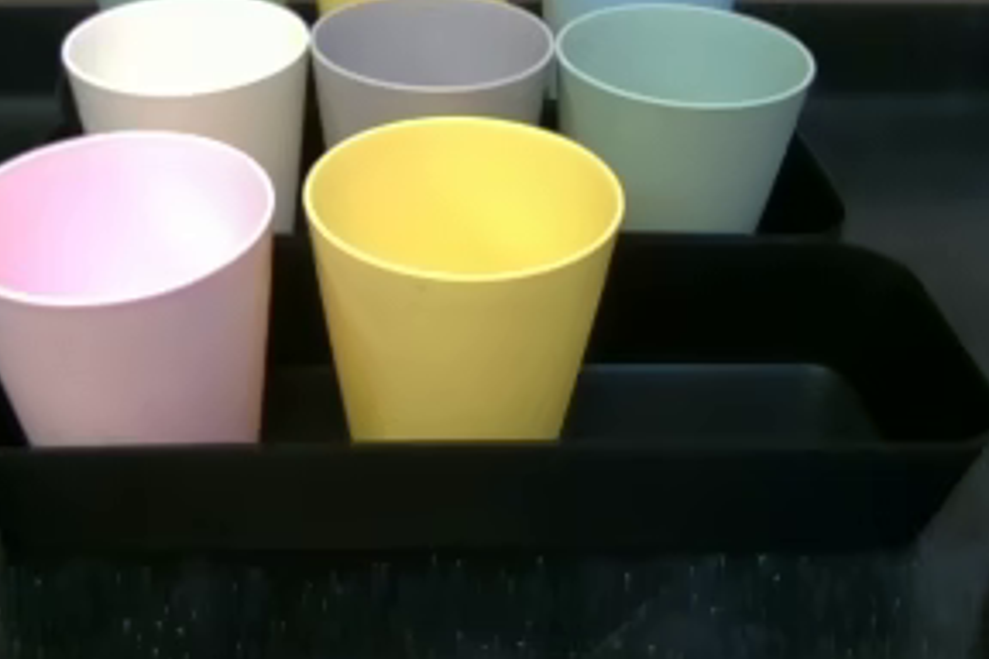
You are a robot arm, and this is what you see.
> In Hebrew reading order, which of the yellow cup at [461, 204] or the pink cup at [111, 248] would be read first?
the yellow cup
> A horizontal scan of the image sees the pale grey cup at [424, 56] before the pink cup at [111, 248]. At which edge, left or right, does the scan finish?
left
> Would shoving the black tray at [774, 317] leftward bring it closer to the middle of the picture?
yes
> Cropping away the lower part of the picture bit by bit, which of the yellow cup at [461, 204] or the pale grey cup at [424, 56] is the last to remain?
the pale grey cup
